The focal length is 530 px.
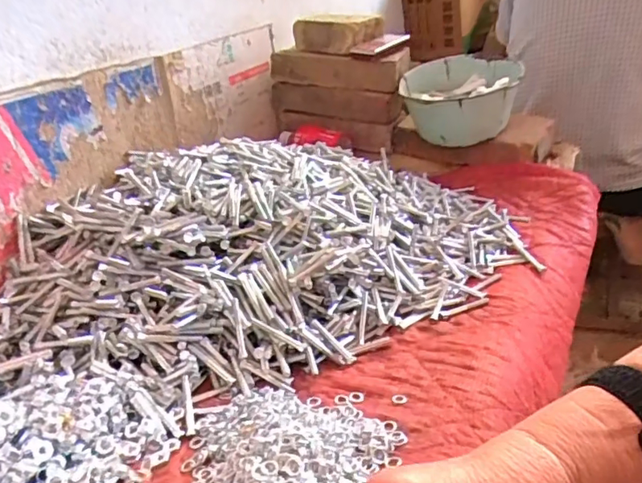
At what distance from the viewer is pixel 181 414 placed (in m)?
0.464

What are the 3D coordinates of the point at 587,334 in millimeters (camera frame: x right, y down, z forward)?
(574, 200, 1130)

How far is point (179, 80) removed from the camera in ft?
2.587

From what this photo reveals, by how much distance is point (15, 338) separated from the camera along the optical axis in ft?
1.727

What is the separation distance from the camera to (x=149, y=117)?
75.5cm

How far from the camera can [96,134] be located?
0.675m

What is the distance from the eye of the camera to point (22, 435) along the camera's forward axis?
0.398m

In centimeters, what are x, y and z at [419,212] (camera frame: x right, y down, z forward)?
(13.0, -3.8, 69.6)

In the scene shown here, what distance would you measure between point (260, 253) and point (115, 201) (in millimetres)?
168

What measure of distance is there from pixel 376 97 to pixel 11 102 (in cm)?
55.9

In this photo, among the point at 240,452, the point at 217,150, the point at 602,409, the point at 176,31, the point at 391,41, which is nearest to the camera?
the point at 602,409

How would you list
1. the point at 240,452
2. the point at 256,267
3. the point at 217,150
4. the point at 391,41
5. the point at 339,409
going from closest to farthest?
the point at 240,452, the point at 339,409, the point at 256,267, the point at 217,150, the point at 391,41

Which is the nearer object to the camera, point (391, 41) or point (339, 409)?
point (339, 409)

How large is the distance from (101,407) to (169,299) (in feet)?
0.398

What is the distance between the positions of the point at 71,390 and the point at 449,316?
1.193 feet

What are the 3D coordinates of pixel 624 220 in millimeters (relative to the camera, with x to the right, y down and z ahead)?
(598, -42, 1034)

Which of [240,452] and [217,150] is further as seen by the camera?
[217,150]

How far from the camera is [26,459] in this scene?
0.387m

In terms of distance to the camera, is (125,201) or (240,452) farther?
(125,201)

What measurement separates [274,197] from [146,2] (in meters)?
0.331

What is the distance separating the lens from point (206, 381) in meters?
0.502

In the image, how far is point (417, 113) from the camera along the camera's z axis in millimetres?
806

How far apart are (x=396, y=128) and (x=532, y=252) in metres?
0.394
